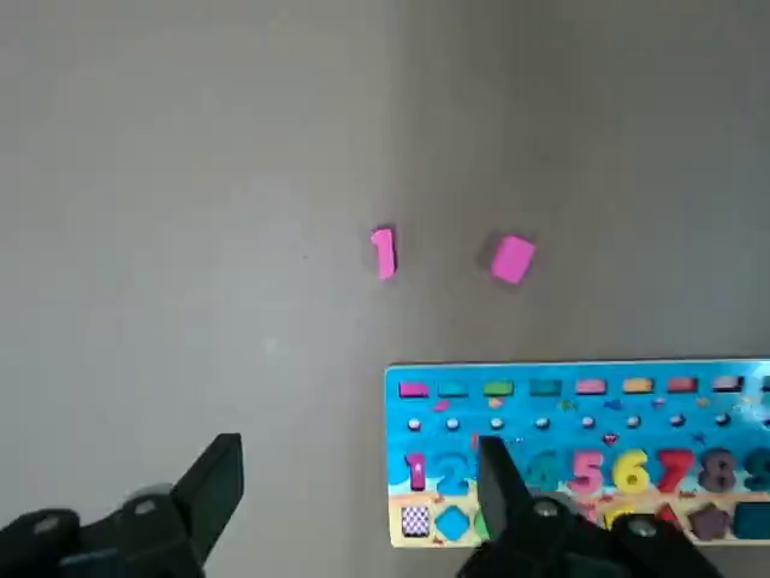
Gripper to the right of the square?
no

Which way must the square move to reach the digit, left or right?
left

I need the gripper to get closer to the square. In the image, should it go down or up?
up

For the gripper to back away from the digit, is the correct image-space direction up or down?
down

